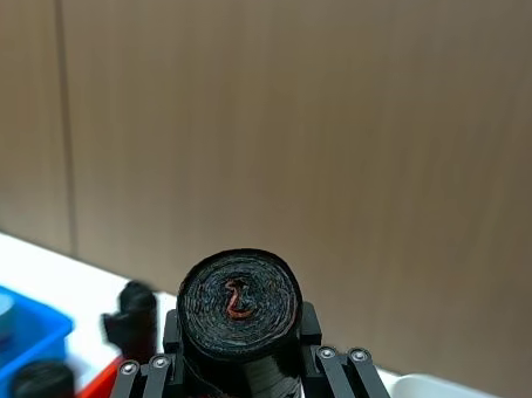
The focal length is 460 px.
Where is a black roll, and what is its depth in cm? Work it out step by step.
Position in the image: (240, 297)
Edge pixels: (182, 338), (298, 331)
Size in the image = sqrt((298 - 182)^2 + (338 - 331)^2) = 116 px
Real size ≈ 3.4 cm
Depth = focal length * real size / size in the image = 460 * 3.4 / 116 = 13.5 cm
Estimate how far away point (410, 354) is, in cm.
54.1
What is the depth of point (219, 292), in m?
0.143
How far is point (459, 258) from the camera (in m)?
0.482
